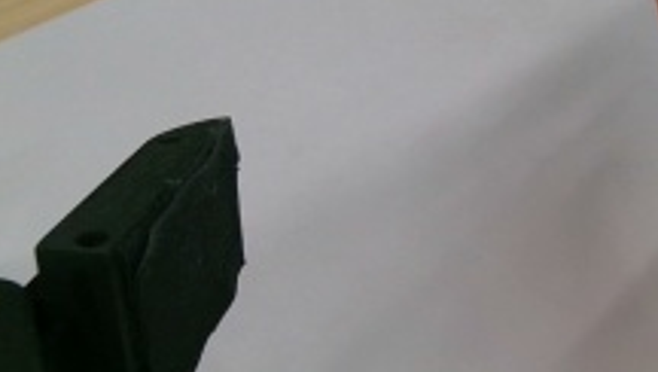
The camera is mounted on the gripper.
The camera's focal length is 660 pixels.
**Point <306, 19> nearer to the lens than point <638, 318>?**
no

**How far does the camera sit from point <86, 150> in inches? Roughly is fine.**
12

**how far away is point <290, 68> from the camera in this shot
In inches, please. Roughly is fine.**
13

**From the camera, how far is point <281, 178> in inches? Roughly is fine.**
12

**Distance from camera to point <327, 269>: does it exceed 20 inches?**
no

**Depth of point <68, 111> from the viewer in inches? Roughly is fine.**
13

